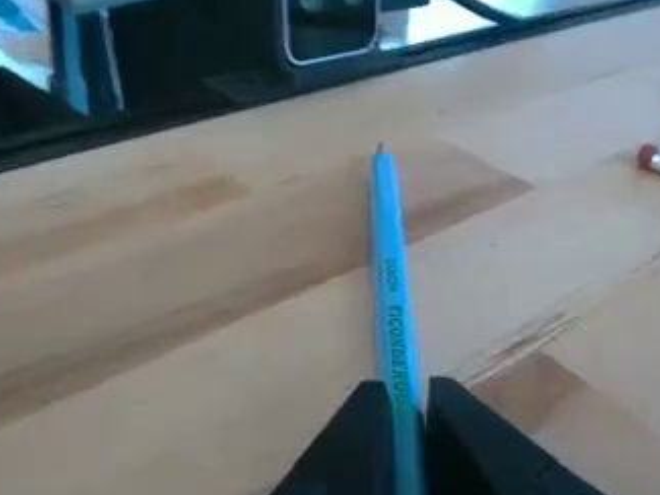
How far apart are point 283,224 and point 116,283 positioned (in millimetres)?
47

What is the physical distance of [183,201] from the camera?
18.7cm

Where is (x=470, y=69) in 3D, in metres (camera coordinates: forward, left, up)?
(0.288, -0.060, 0.075)

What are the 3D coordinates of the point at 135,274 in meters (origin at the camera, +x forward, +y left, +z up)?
(0.157, 0.046, -0.007)

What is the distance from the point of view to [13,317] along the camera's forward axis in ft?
0.467

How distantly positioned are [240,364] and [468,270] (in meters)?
0.063

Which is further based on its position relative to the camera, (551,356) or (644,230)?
(644,230)

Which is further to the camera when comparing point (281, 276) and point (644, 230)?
point (644, 230)

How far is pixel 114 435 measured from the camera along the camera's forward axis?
0.116 m

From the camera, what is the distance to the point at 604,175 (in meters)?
0.210

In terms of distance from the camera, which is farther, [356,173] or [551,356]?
[356,173]

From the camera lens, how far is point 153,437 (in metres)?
0.116

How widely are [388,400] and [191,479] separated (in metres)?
0.039

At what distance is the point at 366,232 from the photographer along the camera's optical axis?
17.7 centimetres

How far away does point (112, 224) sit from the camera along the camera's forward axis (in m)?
0.175

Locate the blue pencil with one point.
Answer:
(386, 303)

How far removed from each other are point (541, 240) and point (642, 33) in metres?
0.231

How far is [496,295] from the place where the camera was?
155 mm
